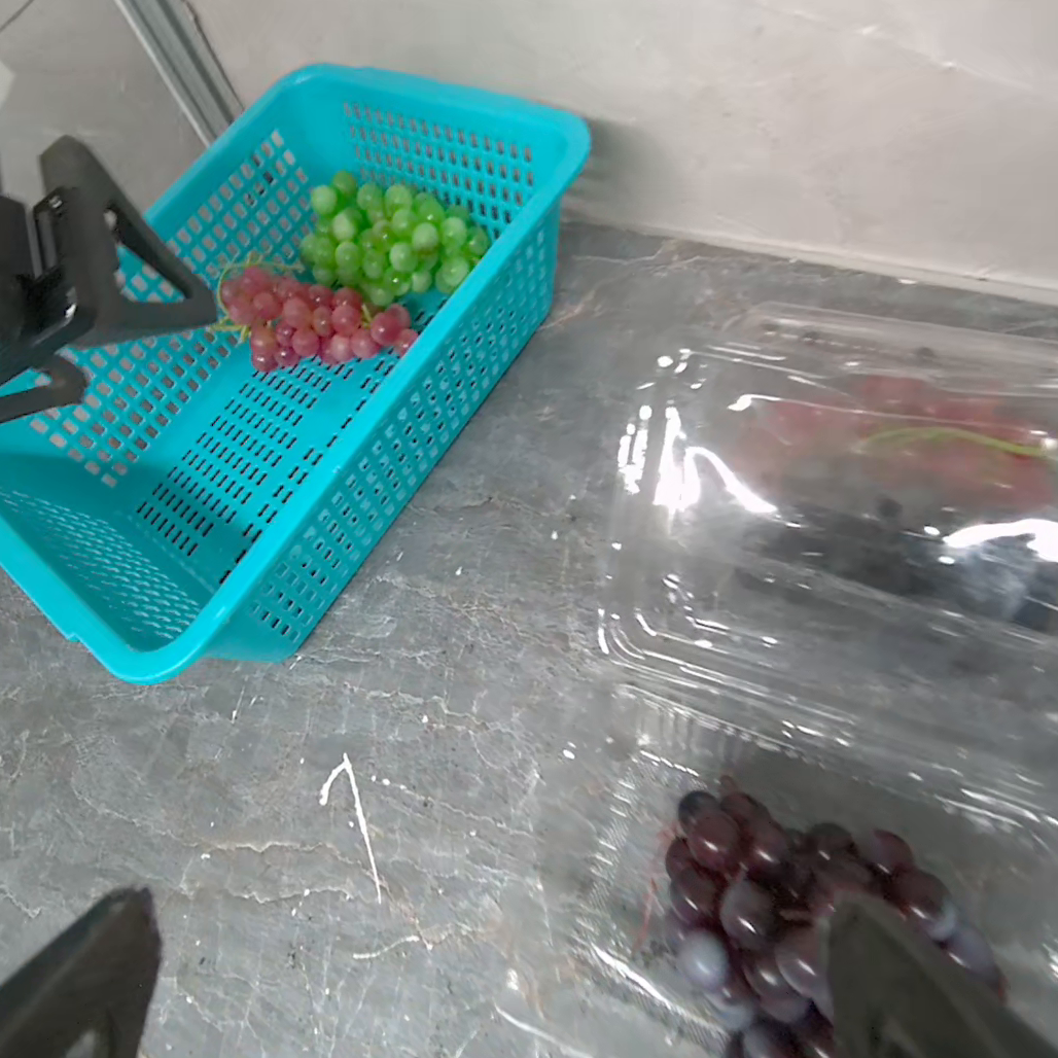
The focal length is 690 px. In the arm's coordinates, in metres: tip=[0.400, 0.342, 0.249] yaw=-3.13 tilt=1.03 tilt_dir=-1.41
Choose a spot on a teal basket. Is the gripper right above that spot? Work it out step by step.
Teal basket: at (183, 509)
Where the gripper would land: (640, 966)
Offset right in the image: about -0.274 m
Offset up in the image: about 0.243 m
Image right, in the arm's axes = (cos(yaw), sin(yaw)) = (cos(-3.13), sin(-3.13)) = (-1.000, -0.012)
Image up, in the arm's axes = (-sin(yaw), cos(yaw)) = (0.012, -1.000)
Move = offset right * image right + offset up * image up = -0.274 * (-1.000, -0.012) + 0.243 * (0.012, -1.000) = (0.277, -0.240) m
Target = tip + move = (0.400, 0.342) + (0.277, -0.240) = (0.677, 0.102) m
Length of the move = sqrt(0.277^2 + (-0.240)^2) = 0.367 m
Lined up (within 0.02 m)? 0.367 >= 0.02, so no
